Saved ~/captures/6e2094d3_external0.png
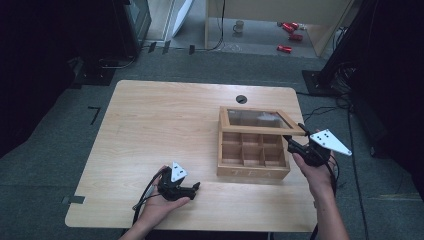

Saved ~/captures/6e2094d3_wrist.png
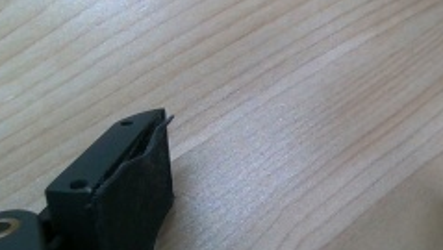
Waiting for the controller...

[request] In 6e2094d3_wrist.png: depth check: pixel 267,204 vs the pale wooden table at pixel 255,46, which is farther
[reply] The pale wooden table at pixel 255,46.
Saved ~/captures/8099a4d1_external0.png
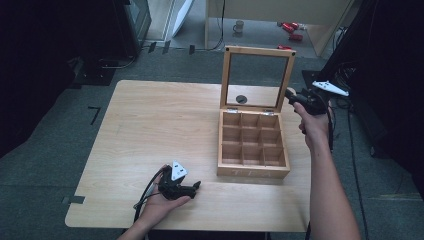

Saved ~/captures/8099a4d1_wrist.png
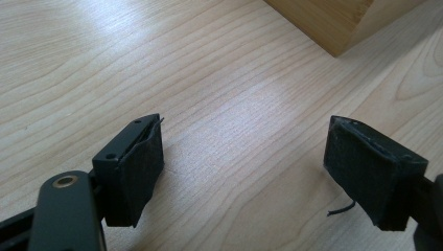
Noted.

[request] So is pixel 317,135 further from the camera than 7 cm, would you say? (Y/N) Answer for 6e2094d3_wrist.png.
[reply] Y.
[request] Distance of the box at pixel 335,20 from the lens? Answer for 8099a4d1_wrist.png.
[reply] ~12.8 cm.
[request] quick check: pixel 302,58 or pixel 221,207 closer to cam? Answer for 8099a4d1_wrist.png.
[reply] Pixel 221,207.
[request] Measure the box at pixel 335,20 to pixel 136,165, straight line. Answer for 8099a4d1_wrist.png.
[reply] ~13.0 cm.
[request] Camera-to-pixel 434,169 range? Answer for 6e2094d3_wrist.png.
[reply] ~10.4 cm.
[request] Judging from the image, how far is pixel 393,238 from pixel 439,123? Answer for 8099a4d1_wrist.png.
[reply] ~7.4 cm.
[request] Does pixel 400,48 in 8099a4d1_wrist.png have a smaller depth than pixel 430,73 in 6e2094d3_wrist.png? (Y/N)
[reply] N.
